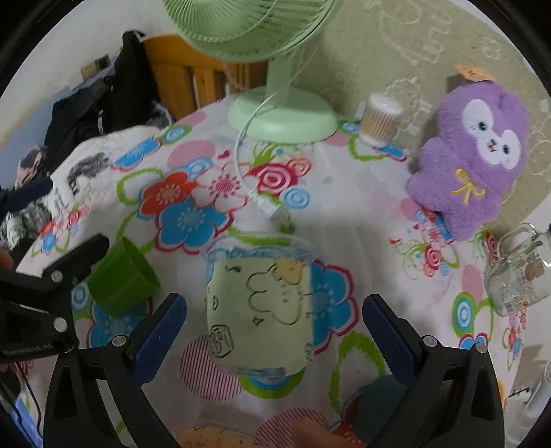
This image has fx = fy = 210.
Question: is the spot at <186, 408> nearer to camera compared to the spot at <386, 149>
Answer: Yes.

Question: is the spot at <435, 283> nearer to camera compared to the spot at <208, 399>
Answer: No.

Question: is the spot at <213, 393> nearer to camera compared to the spot at <315, 241>
Answer: Yes.

Question: How far into the scene is the spot at <161, 144>, counting from the camera? Roughly is fine.
Answer: 0.26 metres.

